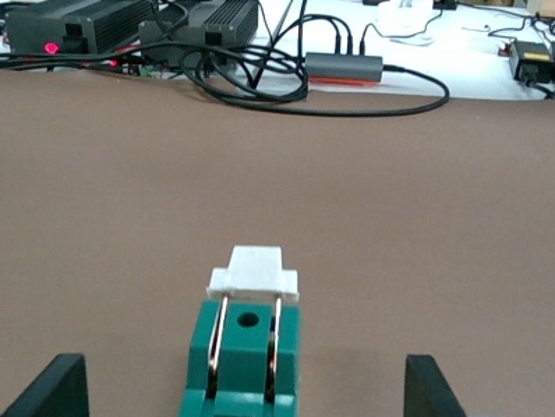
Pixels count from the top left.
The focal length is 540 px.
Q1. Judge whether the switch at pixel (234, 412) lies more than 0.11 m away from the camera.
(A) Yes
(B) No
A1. A

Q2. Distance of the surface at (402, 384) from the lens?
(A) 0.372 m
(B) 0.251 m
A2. B

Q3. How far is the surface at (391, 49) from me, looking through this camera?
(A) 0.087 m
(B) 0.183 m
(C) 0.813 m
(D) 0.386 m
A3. C

